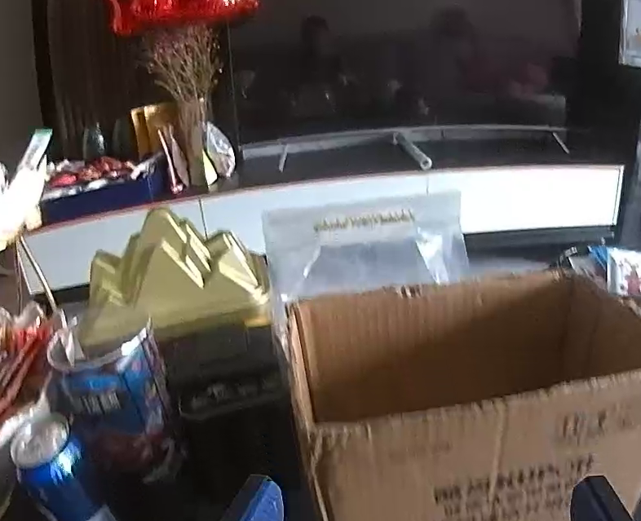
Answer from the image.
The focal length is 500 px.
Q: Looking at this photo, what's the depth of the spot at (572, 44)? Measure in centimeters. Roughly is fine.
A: around 150 cm
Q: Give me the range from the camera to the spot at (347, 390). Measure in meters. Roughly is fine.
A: around 0.39 m
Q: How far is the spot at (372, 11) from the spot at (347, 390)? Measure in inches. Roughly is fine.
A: around 55 in
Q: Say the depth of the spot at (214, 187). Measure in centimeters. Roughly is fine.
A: around 145 cm
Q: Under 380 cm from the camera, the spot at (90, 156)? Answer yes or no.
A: yes
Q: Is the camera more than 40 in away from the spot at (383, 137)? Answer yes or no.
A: yes
